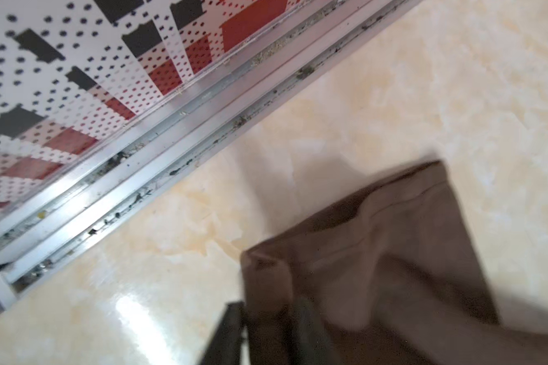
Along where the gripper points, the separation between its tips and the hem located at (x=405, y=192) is 3.6 in.
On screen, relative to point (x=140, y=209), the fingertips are lower.
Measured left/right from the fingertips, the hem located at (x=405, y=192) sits 3.6 in to the right.
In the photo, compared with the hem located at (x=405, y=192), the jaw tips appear lower.
